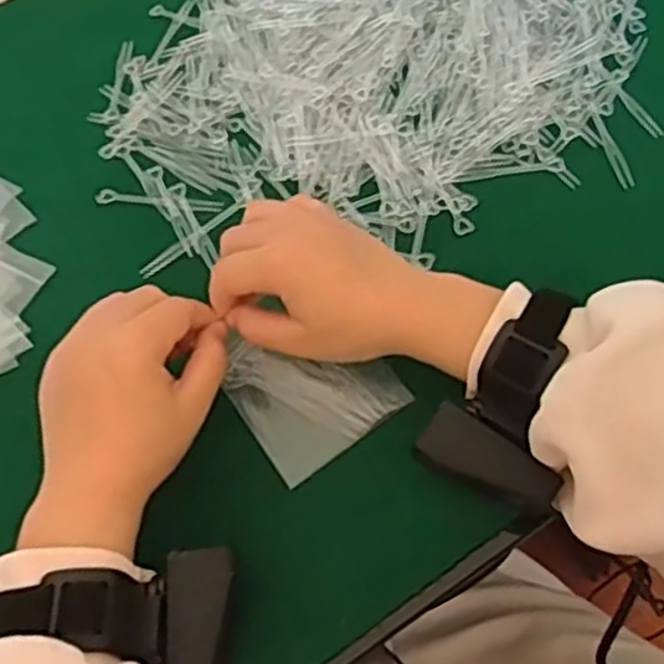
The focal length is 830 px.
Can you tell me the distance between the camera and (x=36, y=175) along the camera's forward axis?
1.989 ft

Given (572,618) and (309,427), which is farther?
(572,618)

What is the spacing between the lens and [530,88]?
54.3 cm

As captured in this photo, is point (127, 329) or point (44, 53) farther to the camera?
point (44, 53)

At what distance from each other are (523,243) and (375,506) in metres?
0.185

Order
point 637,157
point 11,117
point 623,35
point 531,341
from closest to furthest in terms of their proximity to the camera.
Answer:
1. point 531,341
2. point 637,157
3. point 623,35
4. point 11,117

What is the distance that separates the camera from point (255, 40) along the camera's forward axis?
0.618 m

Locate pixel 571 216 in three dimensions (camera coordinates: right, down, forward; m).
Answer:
(0.151, -0.073, 0.503)

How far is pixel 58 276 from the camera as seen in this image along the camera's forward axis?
557mm

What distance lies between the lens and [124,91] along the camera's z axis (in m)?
0.633

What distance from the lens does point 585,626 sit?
23.21 inches

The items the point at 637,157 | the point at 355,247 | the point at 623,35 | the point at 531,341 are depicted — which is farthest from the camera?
the point at 623,35

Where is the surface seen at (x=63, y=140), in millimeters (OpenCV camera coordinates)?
(-185, -136, 618)

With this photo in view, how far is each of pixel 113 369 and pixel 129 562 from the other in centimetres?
8.9

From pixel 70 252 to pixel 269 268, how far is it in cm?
19.2

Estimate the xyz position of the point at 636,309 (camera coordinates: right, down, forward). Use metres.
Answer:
(0.145, -0.011, 0.378)

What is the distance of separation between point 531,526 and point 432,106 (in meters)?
0.296

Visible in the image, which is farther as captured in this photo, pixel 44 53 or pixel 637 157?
pixel 44 53

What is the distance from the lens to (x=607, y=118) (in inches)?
20.74

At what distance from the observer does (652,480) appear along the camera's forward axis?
35.1cm

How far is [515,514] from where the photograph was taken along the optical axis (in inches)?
16.00

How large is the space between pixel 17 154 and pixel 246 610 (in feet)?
1.214
